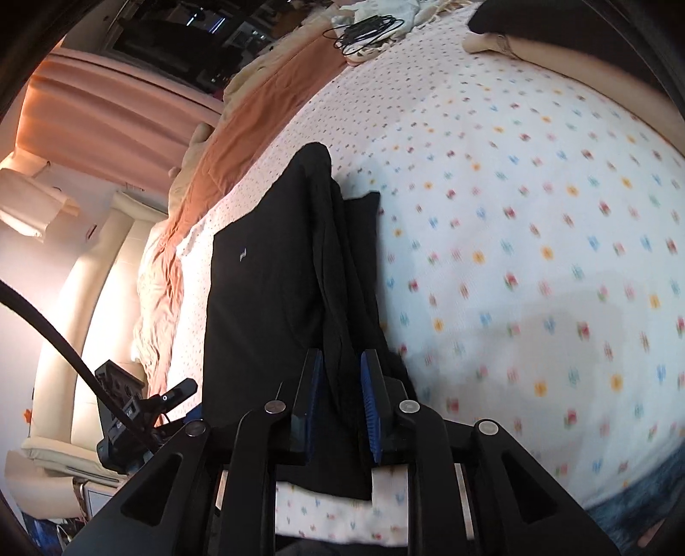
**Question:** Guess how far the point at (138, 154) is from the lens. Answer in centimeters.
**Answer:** approx. 116.1cm

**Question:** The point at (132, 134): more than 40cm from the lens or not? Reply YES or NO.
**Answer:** YES

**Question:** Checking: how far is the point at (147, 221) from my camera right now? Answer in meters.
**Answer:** approx. 1.552m

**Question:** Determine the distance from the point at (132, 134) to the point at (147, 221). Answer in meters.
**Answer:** approx. 0.692m

